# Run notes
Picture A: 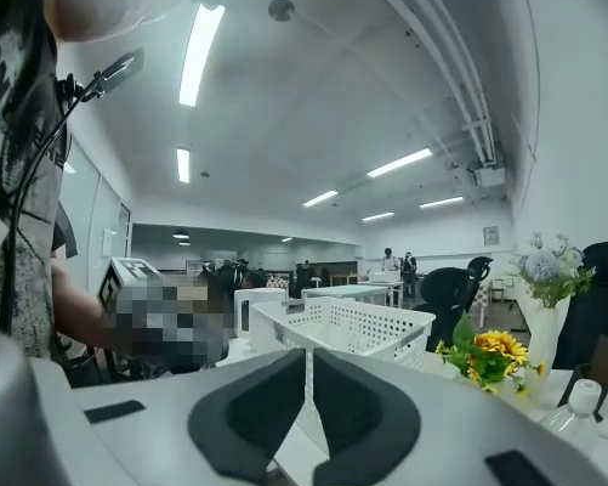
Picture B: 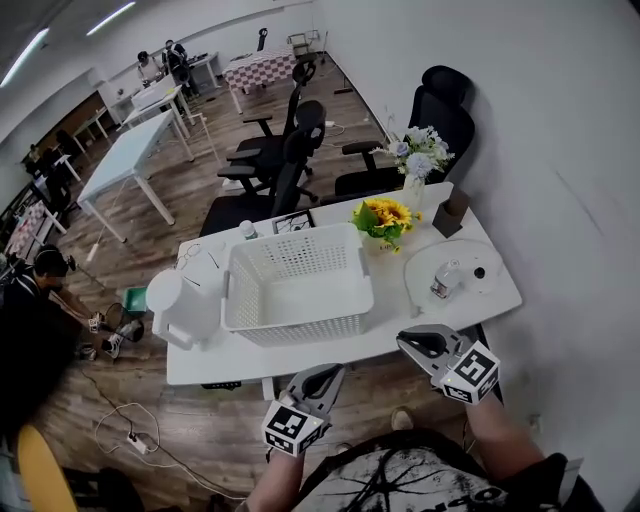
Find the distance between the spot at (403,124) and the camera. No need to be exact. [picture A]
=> 9 ft.
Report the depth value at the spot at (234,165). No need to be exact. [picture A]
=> 15 ft.
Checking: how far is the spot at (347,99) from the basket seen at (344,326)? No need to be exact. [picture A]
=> 11 ft.
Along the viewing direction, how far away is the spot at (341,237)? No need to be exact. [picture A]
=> 23 ft.
